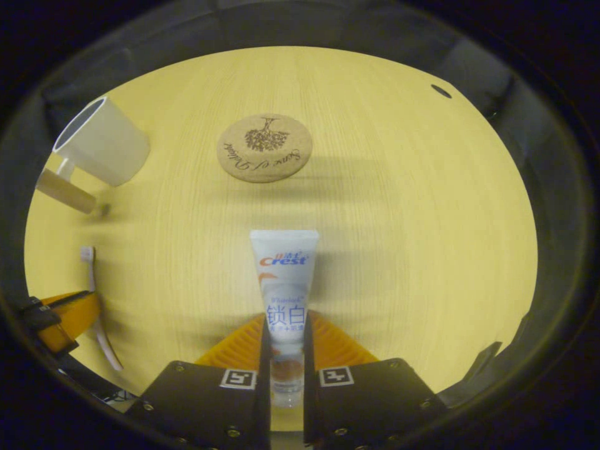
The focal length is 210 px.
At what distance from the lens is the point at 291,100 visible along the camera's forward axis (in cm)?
20.2

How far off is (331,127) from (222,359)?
0.789ft

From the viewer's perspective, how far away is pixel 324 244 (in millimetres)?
158

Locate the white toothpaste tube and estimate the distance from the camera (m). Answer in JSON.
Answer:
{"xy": [284, 281], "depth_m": 0.113}

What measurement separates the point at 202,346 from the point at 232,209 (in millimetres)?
140

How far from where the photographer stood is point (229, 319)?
137 millimetres

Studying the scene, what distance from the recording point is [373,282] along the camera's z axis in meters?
0.152

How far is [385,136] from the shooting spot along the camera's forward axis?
19.4cm

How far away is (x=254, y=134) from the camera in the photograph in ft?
0.583

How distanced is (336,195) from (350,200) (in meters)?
0.013

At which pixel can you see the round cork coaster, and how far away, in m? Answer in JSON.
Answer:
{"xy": [264, 147], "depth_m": 0.174}

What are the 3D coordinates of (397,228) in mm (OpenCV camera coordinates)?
(87, 3, 165)

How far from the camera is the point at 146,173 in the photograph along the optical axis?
0.164 meters

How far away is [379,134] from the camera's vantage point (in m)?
0.194

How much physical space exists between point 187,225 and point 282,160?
0.107 metres

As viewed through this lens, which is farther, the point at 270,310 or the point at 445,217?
the point at 445,217

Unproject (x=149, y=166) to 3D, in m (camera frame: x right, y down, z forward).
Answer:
(-0.164, -0.076, 0.167)

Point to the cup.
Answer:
(100, 144)

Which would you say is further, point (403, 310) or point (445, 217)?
point (445, 217)

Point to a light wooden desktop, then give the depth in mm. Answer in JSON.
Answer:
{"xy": [415, 206], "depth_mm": 172}

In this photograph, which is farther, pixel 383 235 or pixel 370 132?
pixel 370 132
